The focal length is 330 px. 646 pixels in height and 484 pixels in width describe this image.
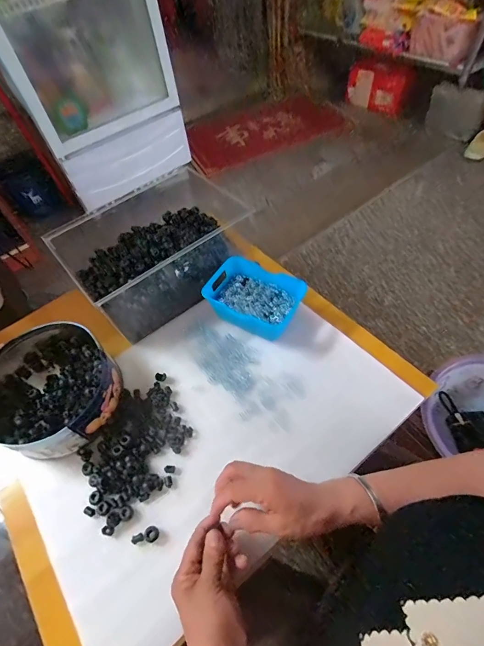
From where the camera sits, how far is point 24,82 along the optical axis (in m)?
1.170

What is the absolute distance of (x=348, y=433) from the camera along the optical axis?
1.532 ft

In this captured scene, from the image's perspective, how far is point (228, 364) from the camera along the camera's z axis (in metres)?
0.537

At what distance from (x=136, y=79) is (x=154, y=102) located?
0.104 meters

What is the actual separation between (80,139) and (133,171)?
0.250 metres

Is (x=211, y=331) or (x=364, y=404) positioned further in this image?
(x=211, y=331)

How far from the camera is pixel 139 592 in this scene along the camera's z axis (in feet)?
1.230

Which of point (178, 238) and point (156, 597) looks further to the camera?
point (178, 238)

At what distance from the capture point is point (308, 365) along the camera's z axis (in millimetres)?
535

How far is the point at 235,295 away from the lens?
575 millimetres

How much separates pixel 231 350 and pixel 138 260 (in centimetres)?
22.9

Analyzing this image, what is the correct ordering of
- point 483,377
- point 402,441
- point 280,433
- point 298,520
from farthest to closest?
point 483,377 > point 402,441 > point 280,433 > point 298,520

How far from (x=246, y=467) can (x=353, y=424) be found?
0.181 meters

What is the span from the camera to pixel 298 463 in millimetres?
453

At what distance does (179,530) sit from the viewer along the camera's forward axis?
1.346 feet

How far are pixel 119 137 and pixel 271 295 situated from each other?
133.7 cm

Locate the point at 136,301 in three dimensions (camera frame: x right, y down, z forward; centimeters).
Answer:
(-17.1, -3.4, 54.0)

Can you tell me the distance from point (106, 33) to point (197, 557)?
1.782m

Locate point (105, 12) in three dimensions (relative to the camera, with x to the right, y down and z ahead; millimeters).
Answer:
(-517, -1175, 1293)

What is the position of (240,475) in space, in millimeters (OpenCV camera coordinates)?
(-2, 171, 367)

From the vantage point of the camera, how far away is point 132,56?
1.399 m

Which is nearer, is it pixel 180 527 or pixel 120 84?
pixel 180 527

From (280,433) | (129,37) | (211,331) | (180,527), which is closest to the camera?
(180,527)
